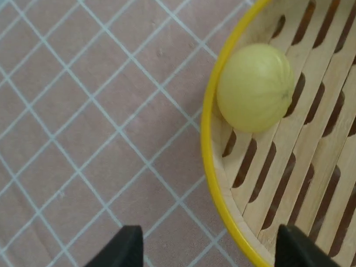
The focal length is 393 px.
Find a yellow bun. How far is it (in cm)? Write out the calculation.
Location: (254, 87)
Endpoints: (245, 132), (266, 43)
Size in pixels = √((266 − 245)² + (132 − 43)²) = 91 px
Physical size ≈ 5.8 cm
Distance = focal length × physical size / size in pixels = 393 × 5.8 / 91 = 25.0 cm
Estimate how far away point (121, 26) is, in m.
0.337
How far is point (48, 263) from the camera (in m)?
0.320
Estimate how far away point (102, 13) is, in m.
0.345
